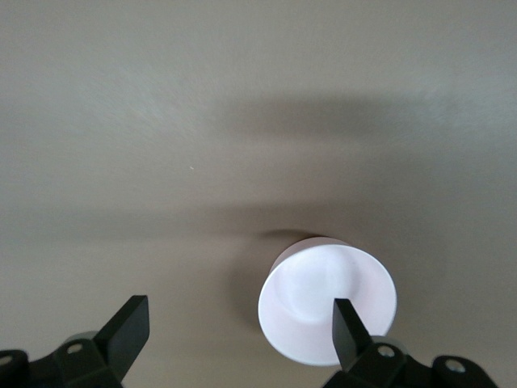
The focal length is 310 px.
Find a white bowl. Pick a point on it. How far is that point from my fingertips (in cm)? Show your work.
Where the fingertips would meet: pixel (241, 315), depth ≈ 16.4 cm
White bowl: pixel (320, 270), depth ≈ 31.0 cm
Forward = object depth − fingertip depth = 31.0 − 16.4 = 14.6 cm
Right of the fingertips ≈ 6.9 cm
Down from the fingertips ≈ 1.0 cm
Distance = √(forward² + right² + down²) = √(14.6² + 6.9² + 1.0²) = 16.2 cm
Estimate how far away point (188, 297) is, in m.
0.317
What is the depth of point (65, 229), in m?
0.296
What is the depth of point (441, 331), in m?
0.332
